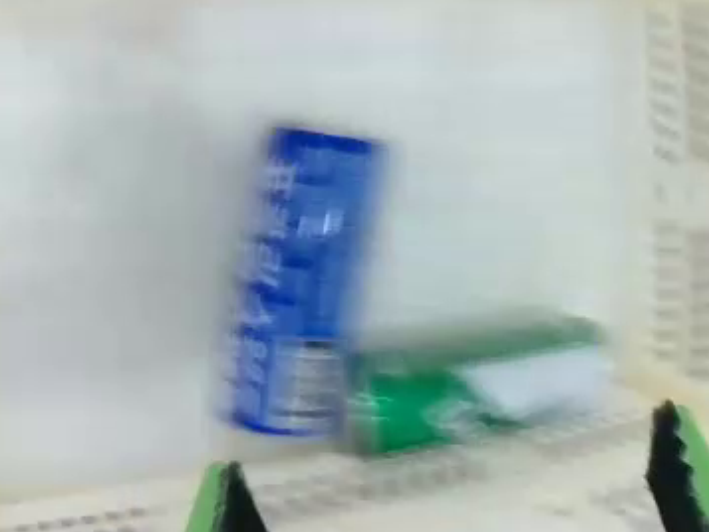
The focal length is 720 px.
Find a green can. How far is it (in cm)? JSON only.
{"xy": [473, 378], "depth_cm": 32.6}
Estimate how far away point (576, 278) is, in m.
0.389
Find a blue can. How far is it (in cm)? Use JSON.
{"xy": [300, 282], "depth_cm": 28.9}
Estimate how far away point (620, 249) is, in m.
0.394
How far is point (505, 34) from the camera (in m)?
0.351
